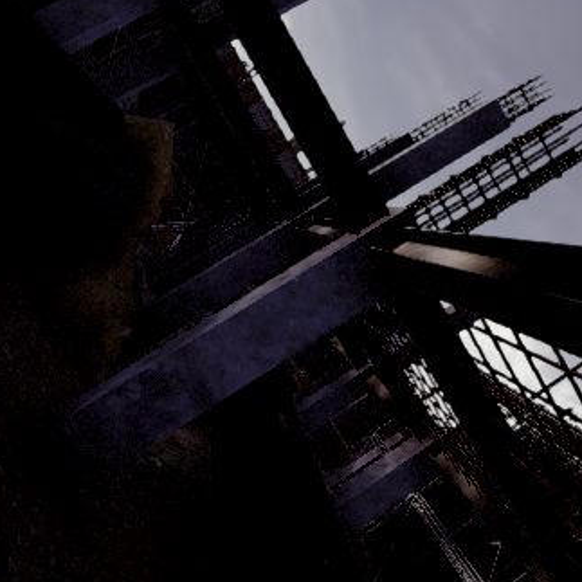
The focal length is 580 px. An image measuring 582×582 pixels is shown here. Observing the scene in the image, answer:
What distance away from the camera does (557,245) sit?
284cm

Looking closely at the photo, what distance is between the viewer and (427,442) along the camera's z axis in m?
11.2

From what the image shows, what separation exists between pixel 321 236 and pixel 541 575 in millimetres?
5235

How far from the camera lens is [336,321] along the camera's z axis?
211 inches

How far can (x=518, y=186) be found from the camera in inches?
233

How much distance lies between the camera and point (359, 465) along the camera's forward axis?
22.0 meters

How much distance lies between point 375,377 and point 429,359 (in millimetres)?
10423

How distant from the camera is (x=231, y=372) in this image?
5.29 m

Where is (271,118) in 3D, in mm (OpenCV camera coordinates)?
(-1287, -12660, 41043)

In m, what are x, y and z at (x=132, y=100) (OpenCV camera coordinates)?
(-9.11, -11.24, 33.36)

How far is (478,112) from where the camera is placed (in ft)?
33.8

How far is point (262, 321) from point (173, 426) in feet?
3.93

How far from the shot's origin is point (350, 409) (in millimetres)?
26807

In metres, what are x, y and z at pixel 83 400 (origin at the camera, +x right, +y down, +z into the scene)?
(-1.85, 0.97, 5.46)

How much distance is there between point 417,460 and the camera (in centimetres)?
1114
